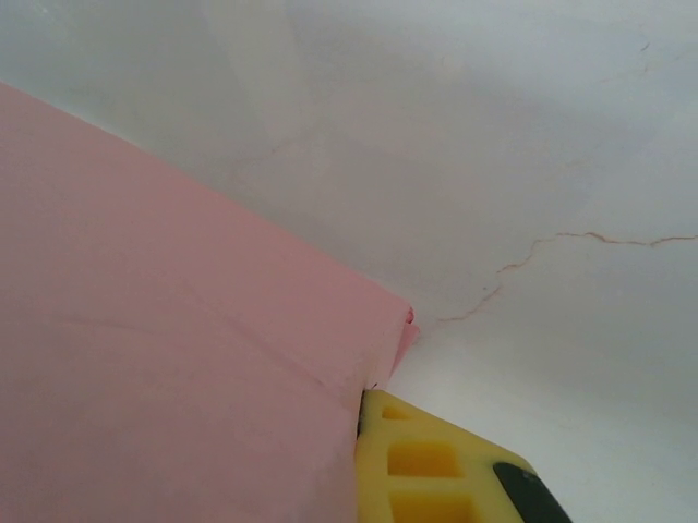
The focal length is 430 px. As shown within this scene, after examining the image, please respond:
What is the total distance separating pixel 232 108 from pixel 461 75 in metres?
0.121

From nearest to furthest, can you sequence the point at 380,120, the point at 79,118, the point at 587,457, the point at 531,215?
the point at 587,457 → the point at 531,215 → the point at 380,120 → the point at 79,118

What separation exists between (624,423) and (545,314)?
5.1 centimetres

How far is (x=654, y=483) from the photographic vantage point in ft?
0.533

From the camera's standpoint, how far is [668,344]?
0.574ft

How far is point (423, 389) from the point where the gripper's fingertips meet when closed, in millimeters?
94

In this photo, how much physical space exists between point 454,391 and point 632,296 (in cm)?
8.6

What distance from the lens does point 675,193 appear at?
191mm

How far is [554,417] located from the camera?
172 mm

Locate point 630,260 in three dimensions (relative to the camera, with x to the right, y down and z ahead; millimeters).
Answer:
(124, 0, 186)

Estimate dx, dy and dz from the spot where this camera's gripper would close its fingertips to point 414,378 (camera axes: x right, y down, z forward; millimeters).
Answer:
(28, 16, 88)

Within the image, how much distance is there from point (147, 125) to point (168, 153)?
2.2cm

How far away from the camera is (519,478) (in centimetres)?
5.9

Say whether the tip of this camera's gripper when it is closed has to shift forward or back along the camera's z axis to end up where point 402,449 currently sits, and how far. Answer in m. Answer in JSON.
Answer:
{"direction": "back", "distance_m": 0.023}

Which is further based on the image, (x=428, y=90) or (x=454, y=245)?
(x=428, y=90)

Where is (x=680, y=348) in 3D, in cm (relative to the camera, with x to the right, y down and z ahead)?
(13.7, 3.6, 17.4)

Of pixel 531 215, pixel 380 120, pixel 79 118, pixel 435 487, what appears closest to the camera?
pixel 435 487

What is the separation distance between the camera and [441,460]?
71 millimetres

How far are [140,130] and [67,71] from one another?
67mm

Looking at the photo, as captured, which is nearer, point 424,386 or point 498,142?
point 424,386

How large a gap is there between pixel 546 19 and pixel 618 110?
6.3cm

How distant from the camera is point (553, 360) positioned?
0.585 ft

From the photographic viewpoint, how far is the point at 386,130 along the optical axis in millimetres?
216

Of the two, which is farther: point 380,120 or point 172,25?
point 172,25

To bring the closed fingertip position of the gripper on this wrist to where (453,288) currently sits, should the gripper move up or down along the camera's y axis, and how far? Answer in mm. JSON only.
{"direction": "up", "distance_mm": 22}

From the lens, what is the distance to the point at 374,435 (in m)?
0.072

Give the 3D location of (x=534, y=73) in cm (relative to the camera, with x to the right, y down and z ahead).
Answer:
(9.5, -9.5, 21.5)
